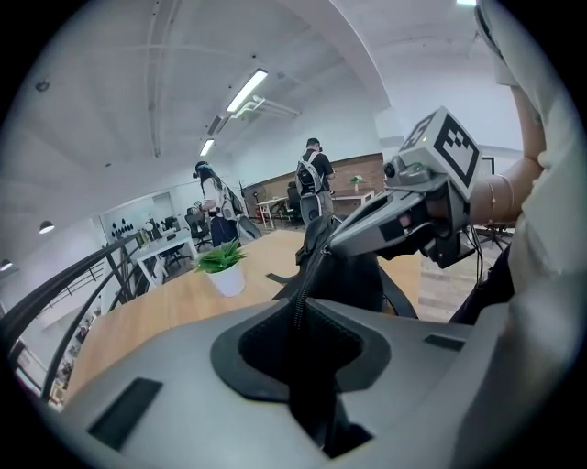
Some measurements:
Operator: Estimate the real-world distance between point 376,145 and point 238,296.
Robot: 3.04 m
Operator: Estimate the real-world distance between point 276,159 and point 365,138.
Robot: 2.39 m
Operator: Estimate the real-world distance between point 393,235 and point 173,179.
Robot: 6.38 m
